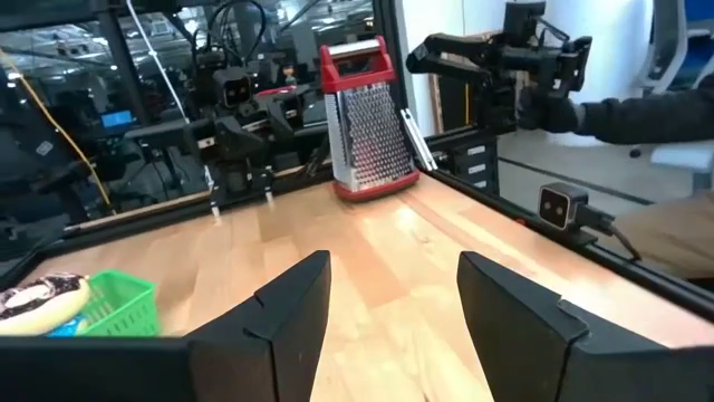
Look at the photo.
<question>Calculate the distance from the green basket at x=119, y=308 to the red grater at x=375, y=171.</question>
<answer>About 41.4 centimetres.</answer>
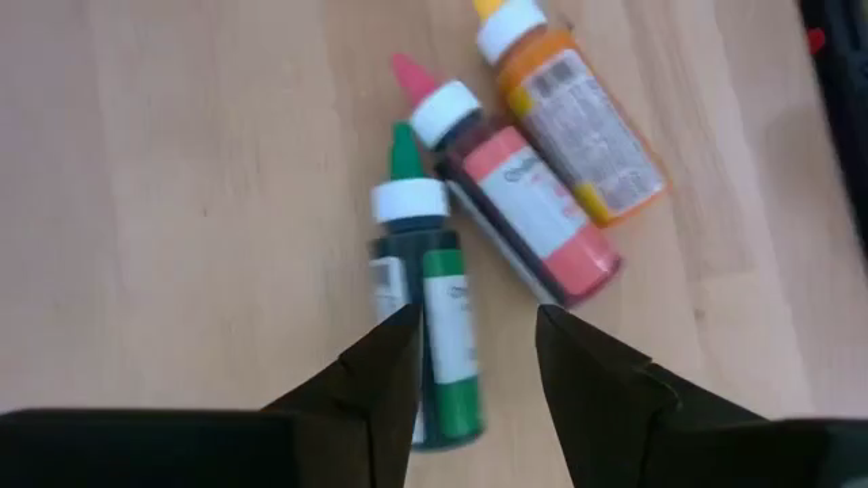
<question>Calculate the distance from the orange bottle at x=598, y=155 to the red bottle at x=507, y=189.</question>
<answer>About 4.0 centimetres.</answer>
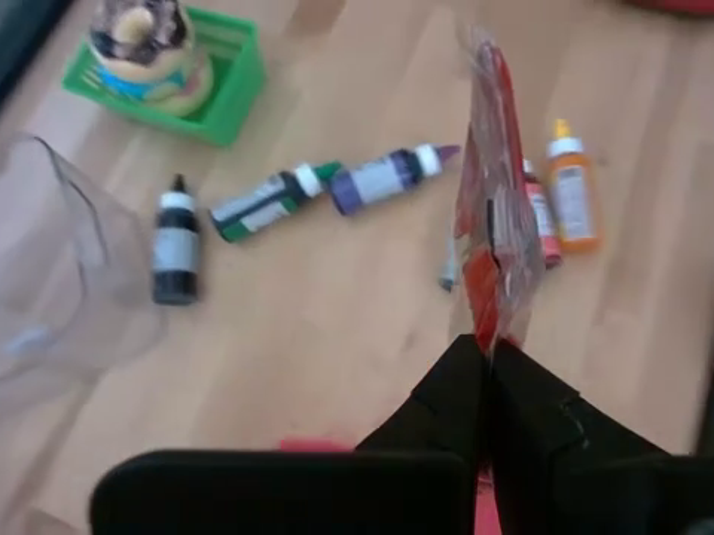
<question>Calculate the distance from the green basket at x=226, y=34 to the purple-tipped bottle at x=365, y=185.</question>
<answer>About 20.7 centimetres.</answer>
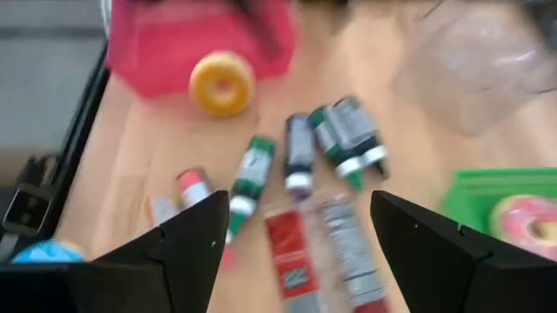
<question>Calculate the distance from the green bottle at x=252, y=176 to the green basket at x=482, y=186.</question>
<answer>About 26.4 centimetres.</answer>
